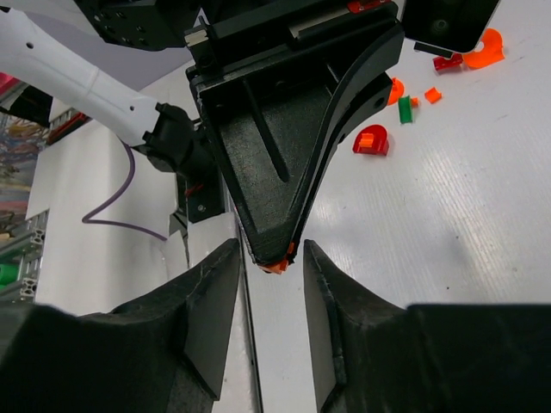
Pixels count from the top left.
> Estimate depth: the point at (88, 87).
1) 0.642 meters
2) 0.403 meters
2)
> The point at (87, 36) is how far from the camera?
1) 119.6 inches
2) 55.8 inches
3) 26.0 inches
3)
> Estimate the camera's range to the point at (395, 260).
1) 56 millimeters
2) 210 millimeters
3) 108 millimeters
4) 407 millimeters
4)
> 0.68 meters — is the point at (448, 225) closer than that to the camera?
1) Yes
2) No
1)
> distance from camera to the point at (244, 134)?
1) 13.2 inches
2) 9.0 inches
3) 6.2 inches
3)
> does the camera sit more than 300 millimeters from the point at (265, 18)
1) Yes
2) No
2)
